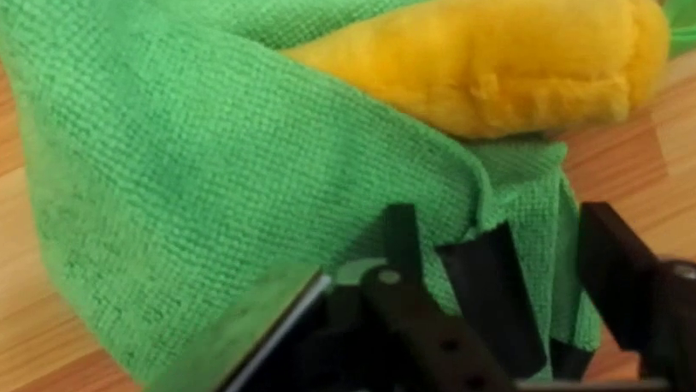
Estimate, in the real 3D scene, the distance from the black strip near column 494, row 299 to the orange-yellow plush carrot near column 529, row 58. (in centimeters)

Roughly 7.0 cm

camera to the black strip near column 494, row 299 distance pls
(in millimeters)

Roughly 176 mm

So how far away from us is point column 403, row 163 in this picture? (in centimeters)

Roughly 16.8 cm

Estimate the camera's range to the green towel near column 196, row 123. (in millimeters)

Roughly 162 mm

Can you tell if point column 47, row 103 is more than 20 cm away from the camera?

Nope

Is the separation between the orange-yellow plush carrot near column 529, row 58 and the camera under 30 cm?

Yep

